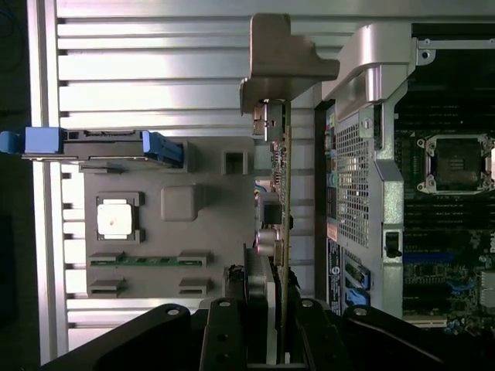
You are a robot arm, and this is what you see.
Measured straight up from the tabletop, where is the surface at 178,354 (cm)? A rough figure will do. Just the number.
29
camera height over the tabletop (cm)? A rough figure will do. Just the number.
39
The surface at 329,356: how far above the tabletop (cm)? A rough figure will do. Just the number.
31
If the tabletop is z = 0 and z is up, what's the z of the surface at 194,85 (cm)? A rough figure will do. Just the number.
0
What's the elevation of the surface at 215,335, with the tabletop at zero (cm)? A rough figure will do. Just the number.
30
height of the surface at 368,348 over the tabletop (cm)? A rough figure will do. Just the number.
29
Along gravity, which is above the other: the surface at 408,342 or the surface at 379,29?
surface at 408,342
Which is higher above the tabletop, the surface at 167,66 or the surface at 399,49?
surface at 399,49
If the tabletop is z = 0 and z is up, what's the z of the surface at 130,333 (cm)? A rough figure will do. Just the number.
30
